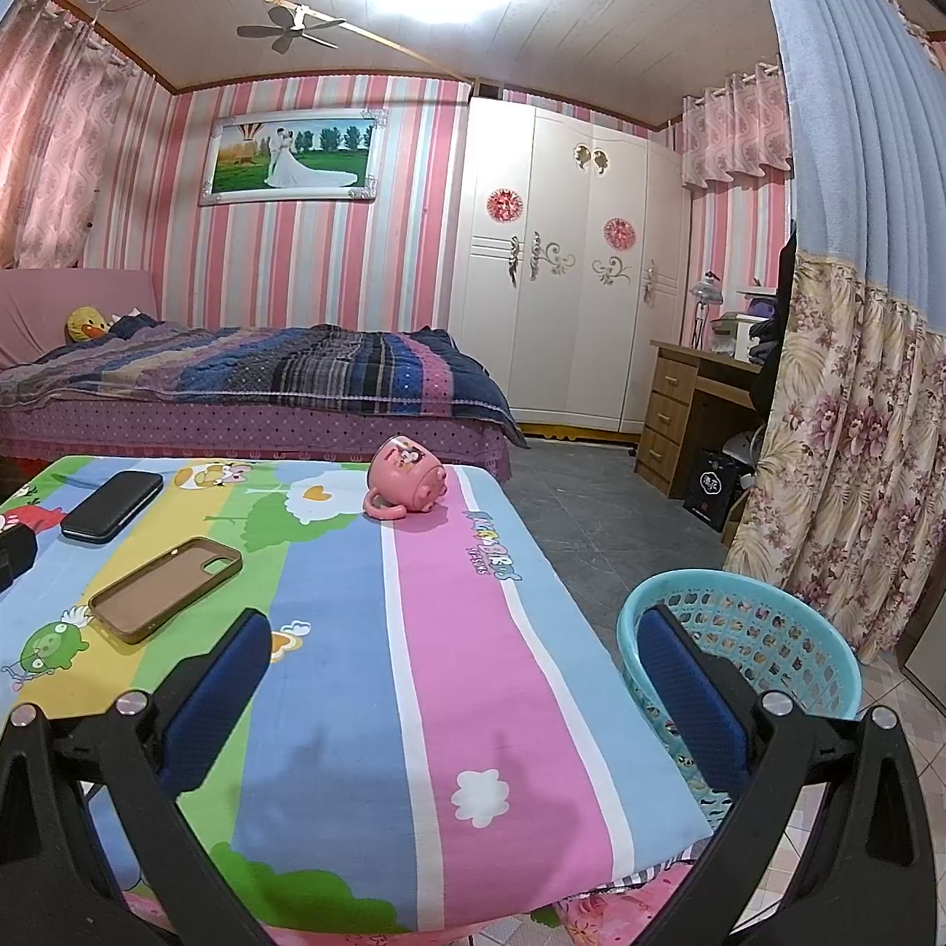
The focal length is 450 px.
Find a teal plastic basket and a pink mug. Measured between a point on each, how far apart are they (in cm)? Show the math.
Teal plastic basket: at (776, 638), depth ≈ 36.8 cm
Pink mug: at (407, 477), depth ≈ 49.6 cm
Gap in the image plane ≈ 43.5 cm
Depth gap = 49.6 - 36.8 = 12.8 cm
Straight-line distance = √(gap in the image plane² + depth gap²) = √(43.5² + 12.8²) = 45.3 cm
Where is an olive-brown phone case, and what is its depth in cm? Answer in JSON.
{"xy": [149, 596], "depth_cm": 31.1}
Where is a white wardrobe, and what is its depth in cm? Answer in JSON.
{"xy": [573, 215], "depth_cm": 232.0}
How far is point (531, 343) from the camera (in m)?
2.581
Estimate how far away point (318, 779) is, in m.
0.202
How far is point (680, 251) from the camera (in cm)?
245.6
